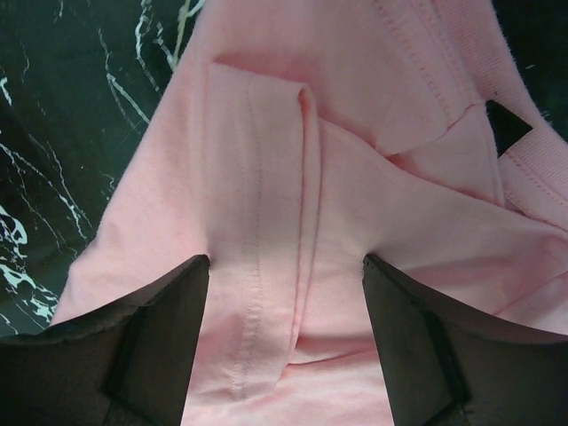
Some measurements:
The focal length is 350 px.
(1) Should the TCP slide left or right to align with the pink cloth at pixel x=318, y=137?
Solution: right
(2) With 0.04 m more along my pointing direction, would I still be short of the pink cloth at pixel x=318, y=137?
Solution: no
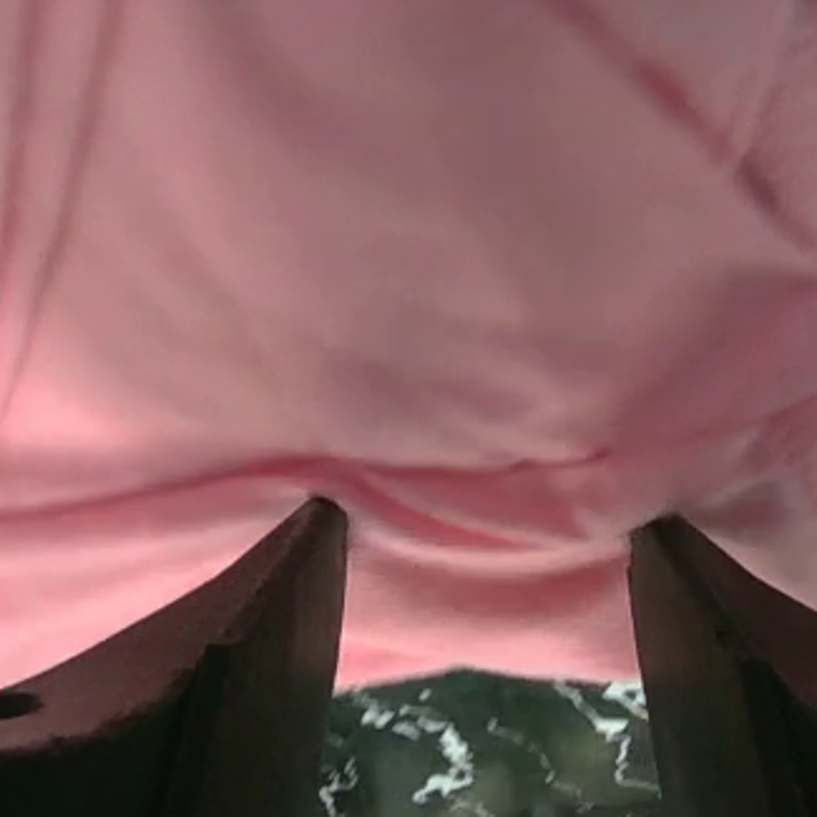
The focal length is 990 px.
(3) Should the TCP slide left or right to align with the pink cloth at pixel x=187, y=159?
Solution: left
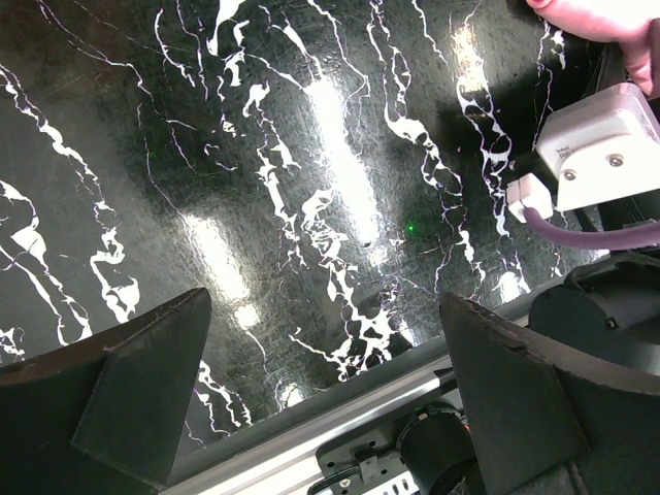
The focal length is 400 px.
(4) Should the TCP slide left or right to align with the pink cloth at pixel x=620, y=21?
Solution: right
